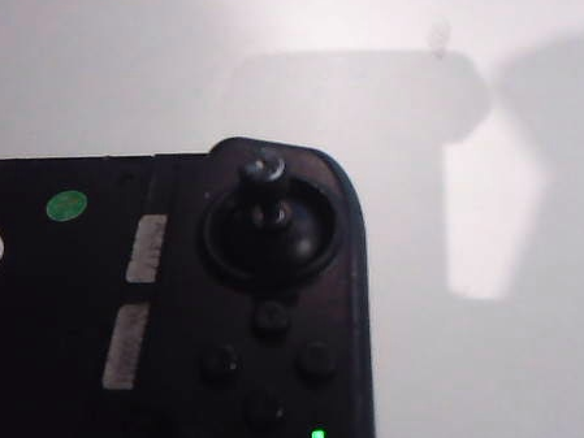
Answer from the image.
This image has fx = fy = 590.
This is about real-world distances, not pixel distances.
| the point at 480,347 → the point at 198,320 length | 74 mm |
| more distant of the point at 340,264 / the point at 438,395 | The point at 438,395 |
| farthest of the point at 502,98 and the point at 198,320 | The point at 502,98 |
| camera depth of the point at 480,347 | 146 mm |
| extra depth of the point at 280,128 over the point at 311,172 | 56 mm |
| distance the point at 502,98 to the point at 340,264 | 101 mm |
